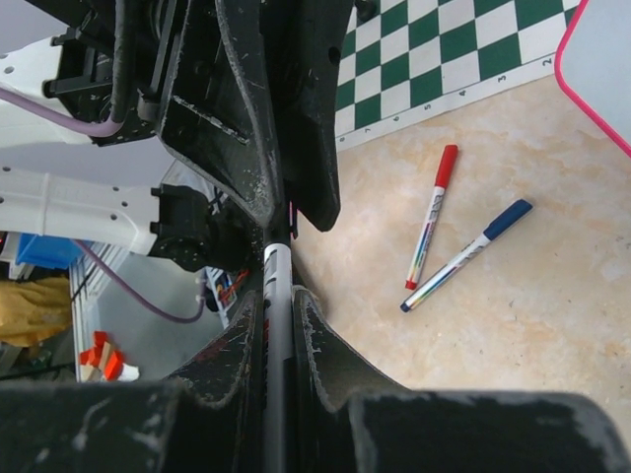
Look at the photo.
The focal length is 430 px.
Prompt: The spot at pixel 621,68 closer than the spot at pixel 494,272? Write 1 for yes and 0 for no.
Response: 1

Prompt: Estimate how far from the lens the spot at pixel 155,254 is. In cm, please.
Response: approximately 48.1cm

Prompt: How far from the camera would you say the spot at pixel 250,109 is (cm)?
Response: approximately 15.8cm

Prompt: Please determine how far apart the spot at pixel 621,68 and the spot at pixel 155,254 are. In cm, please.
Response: approximately 45.1cm

